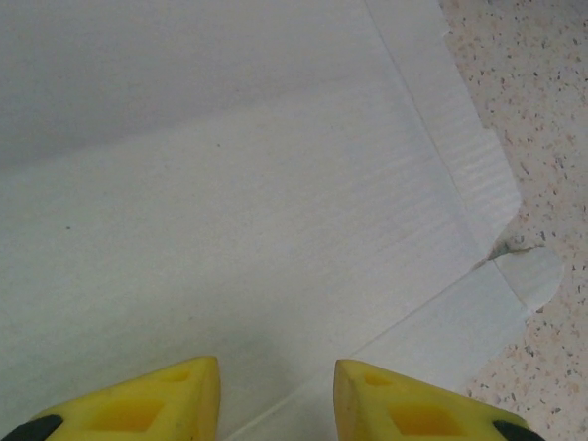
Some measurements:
Is the thin cardboard at pixel [267, 186] less than 2 centimetres from the gripper's fingertips? Yes or no? -> No.
